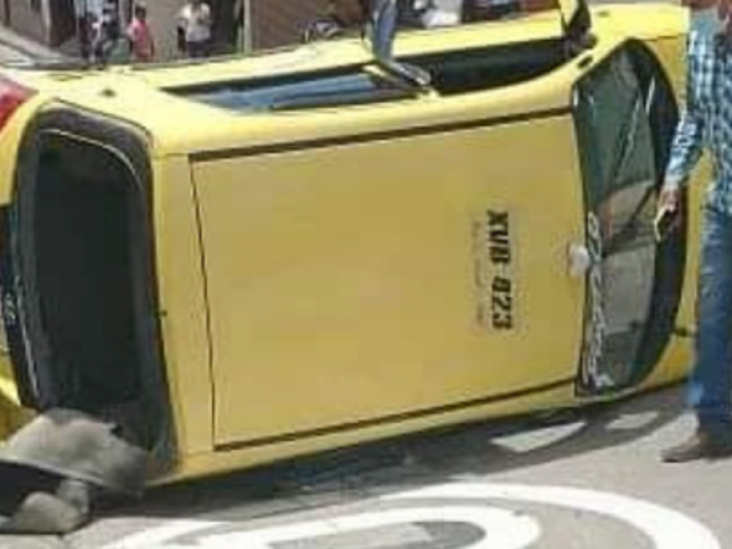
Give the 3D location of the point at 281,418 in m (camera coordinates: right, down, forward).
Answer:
(-0.29, 0.49, 5.54)

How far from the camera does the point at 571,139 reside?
5960 mm

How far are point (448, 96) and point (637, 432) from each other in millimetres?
1475

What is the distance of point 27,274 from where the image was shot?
5704 mm

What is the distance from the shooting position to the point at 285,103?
5.70m

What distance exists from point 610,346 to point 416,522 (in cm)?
134

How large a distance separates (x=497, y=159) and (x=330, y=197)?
0.67 meters

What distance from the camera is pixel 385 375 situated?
5696 millimetres

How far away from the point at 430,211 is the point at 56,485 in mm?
1609

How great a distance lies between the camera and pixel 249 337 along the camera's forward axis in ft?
17.8

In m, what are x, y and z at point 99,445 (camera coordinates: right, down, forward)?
(-0.92, 0.59, 5.56)

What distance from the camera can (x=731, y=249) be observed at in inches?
224

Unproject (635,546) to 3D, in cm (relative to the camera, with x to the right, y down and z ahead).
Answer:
(84, 85, 510)

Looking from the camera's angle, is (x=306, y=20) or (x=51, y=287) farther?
(x=306, y=20)

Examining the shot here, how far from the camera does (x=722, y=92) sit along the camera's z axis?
5582 mm

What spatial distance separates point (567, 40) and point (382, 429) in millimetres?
1819

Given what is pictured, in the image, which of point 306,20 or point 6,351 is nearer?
point 6,351

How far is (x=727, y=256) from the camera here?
224 inches

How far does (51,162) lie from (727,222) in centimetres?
238

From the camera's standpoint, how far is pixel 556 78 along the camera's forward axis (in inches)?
237
